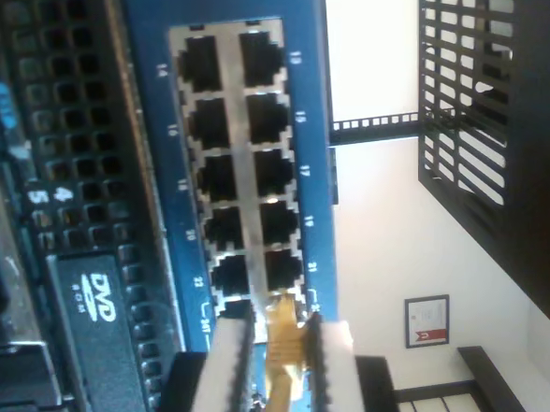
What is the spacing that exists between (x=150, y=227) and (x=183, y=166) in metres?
0.017

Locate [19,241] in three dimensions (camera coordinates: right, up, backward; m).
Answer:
(-0.059, -0.008, -0.134)

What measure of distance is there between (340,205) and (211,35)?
10.516 ft

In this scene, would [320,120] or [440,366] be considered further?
[440,366]

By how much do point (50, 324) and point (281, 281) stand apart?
0.196ft

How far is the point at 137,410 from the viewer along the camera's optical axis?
0.156 m

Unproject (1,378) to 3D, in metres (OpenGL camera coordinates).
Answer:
(-0.070, -0.044, -0.148)

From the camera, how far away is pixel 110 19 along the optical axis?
0.123 metres

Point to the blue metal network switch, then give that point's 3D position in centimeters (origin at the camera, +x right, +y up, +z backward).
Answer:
[160, 89], at (-2.7, 2.7, -13.5)

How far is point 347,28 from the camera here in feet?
9.581

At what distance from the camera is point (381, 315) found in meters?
3.711

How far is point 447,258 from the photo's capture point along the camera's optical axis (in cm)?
353.1

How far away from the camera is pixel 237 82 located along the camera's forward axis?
0.137 m

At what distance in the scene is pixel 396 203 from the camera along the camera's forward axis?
131.74 inches

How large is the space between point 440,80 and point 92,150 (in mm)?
433

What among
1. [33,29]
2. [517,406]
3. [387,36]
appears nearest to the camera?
[33,29]

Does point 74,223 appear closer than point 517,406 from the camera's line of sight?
Yes

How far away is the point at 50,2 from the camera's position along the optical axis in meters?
0.118
